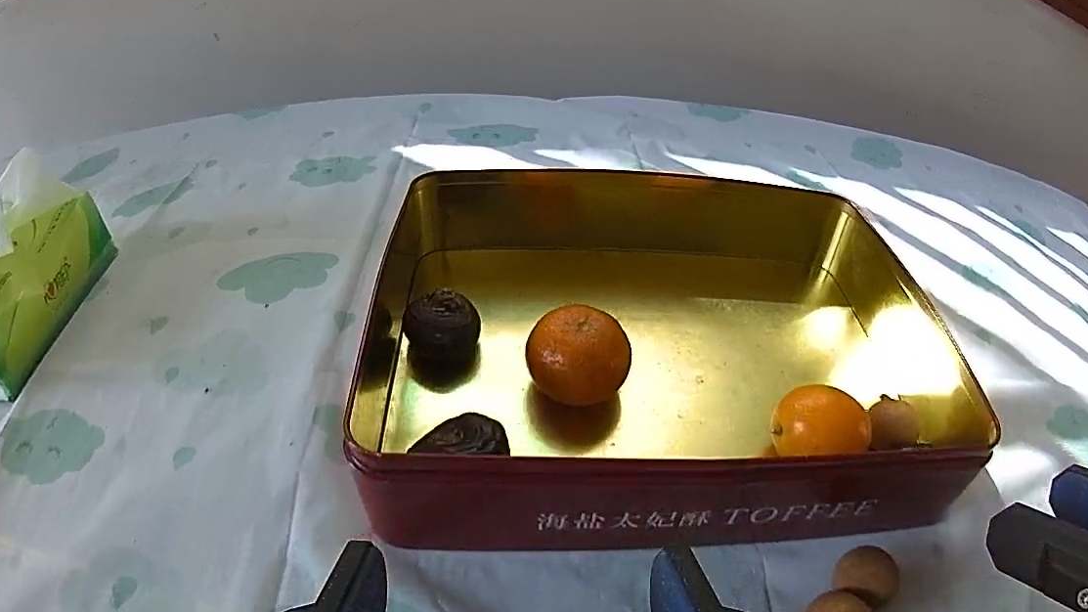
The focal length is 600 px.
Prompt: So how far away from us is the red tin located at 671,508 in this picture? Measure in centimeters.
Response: About 18.3 cm.

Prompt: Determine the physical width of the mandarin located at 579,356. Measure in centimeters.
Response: About 4.1 cm.

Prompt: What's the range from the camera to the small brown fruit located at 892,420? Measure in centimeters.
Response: About 21.6 cm.

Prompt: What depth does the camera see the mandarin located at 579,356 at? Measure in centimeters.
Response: About 22.7 cm.

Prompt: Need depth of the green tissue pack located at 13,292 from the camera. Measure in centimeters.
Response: About 24.1 cm.

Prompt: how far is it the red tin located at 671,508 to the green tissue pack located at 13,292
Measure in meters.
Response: About 0.343 m.

